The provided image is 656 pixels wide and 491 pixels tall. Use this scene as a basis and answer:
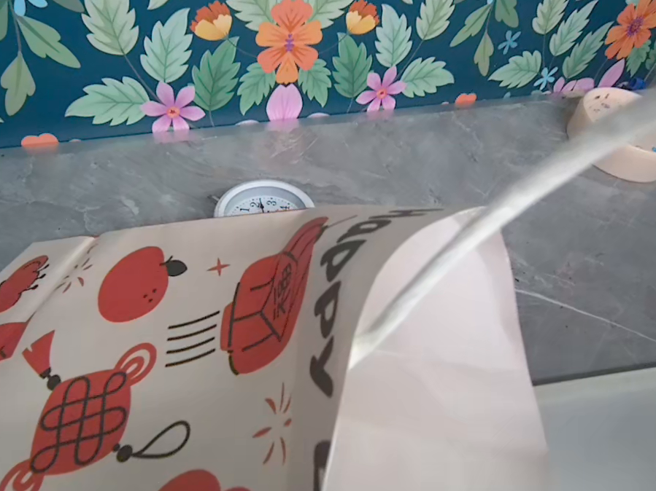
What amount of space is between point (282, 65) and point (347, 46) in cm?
7.5

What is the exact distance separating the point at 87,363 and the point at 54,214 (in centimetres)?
29.3

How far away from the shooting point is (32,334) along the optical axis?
20.0 cm

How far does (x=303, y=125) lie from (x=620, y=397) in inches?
15.16

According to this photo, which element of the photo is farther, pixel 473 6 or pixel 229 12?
pixel 473 6

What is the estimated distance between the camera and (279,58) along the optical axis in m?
0.515

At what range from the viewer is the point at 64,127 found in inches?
18.94

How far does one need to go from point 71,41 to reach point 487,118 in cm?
45.7

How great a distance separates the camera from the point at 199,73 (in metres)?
0.495

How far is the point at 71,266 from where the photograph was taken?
22.1cm

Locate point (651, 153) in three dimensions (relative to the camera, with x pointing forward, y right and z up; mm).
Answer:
(544, 357, 95)

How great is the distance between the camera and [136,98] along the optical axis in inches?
19.24

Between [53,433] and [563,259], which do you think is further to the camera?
[563,259]

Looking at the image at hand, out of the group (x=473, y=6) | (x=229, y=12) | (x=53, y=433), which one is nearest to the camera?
(x=53, y=433)

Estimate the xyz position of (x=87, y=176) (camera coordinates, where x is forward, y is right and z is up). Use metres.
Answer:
(0.443, -0.220, 0.058)

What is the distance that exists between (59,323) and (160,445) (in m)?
0.097

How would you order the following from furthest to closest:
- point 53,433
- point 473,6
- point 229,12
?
point 473,6, point 229,12, point 53,433

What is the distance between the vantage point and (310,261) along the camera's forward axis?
0.435 ft

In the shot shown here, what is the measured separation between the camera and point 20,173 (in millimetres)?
432

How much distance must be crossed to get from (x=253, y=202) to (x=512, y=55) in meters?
0.422

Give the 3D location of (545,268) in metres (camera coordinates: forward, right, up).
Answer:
(0.459, 0.202, -0.021)

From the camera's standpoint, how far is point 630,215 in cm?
52.8

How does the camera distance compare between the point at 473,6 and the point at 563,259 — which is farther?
the point at 473,6
